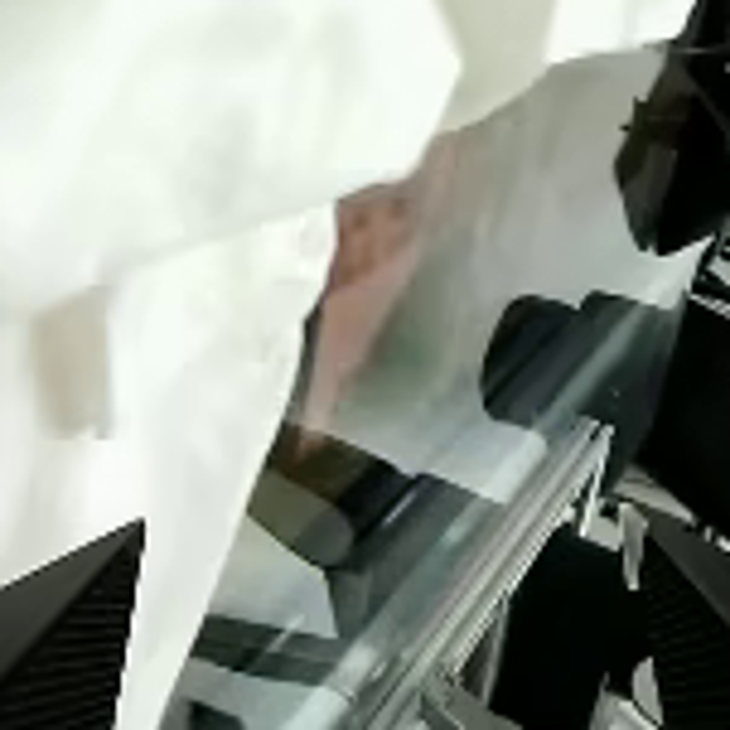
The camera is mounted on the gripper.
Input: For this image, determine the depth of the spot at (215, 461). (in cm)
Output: 34.5cm.
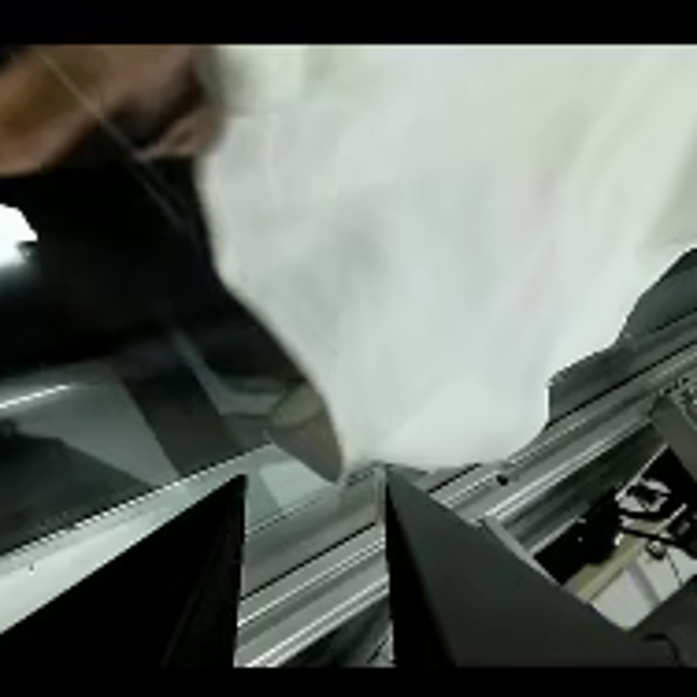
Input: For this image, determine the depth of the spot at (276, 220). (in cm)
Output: 14.0cm.
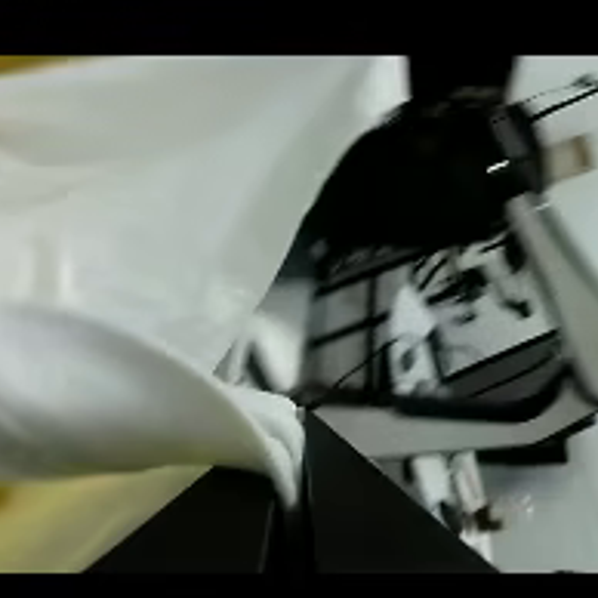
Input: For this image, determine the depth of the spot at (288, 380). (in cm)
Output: 99.6cm.
